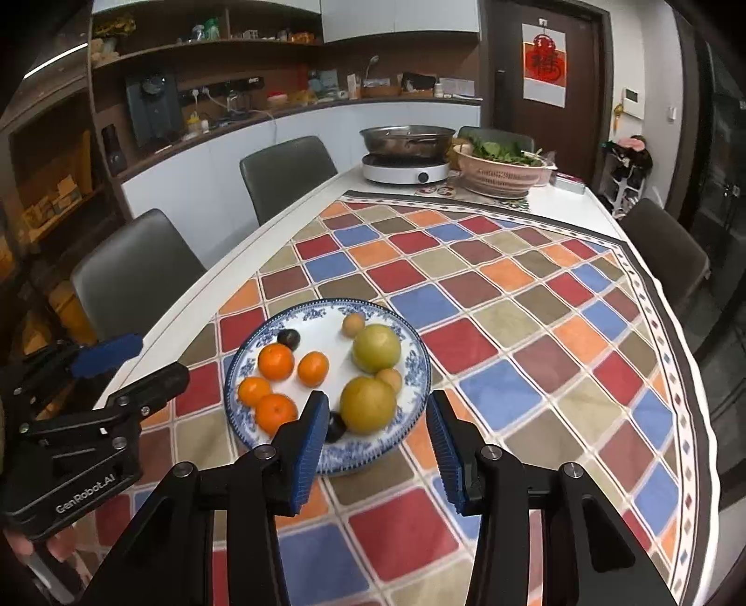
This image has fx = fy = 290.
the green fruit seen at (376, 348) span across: 5 cm.
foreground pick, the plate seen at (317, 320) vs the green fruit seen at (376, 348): The green fruit.
